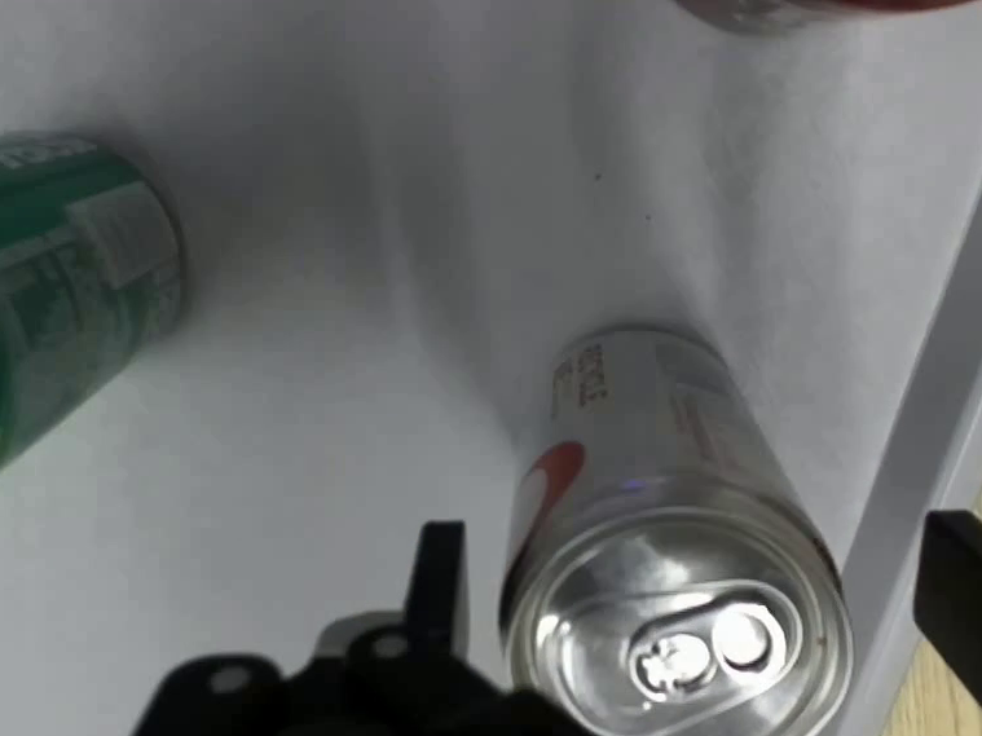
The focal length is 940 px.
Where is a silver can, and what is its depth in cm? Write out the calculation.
Position in the image: (679, 556)
Edge pixels: (512, 554), (821, 537)
Span in pixels = √((821 - 512)² + (554 - 537)²) = 309 px
Actual span ≈ 4.8 cm
Distance from the camera = focal length · actual span / span in pixels = 940 · 4.8 / 309 = 14.6 cm
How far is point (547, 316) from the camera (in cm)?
23.5
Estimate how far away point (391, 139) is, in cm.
22.0
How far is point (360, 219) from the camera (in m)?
0.227
